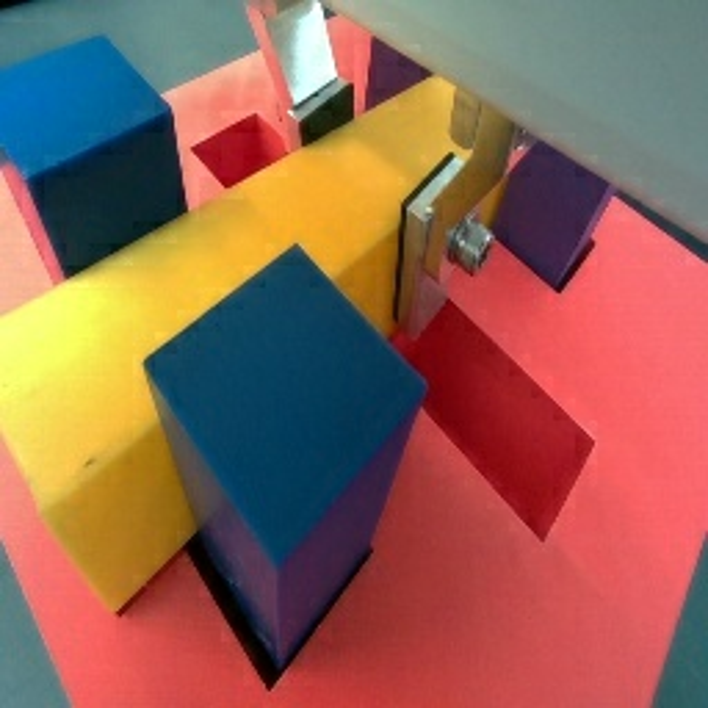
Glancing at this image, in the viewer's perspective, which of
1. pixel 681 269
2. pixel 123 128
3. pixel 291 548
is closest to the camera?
pixel 291 548

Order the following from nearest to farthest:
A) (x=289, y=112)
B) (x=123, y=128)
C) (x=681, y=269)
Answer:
(x=123, y=128)
(x=289, y=112)
(x=681, y=269)

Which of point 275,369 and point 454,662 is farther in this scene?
point 454,662

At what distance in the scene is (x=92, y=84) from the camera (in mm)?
91

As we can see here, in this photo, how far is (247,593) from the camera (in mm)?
78

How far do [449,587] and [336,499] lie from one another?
0.208ft

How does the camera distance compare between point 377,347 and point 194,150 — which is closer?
point 377,347

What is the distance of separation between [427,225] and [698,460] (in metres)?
0.103

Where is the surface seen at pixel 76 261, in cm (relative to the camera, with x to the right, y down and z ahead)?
(-5.7, -1.5, 9.1)

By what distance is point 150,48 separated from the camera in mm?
305

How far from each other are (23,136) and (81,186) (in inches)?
0.44

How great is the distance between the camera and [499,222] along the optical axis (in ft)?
0.545

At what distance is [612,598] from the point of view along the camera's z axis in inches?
4.28

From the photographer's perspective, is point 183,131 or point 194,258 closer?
point 194,258

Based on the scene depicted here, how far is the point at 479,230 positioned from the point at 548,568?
6.8cm

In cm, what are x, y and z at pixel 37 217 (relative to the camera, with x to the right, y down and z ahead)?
(-6.0, -2.0, 8.2)

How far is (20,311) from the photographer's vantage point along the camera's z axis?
0.269 feet

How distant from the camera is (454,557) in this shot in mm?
109

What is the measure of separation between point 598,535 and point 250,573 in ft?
0.321

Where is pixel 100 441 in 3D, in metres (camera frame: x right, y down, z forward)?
(-0.040, 0.011, 0.070)

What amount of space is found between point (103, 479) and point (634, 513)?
0.132 meters

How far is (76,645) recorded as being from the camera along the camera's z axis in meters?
0.091

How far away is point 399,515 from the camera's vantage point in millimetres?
113
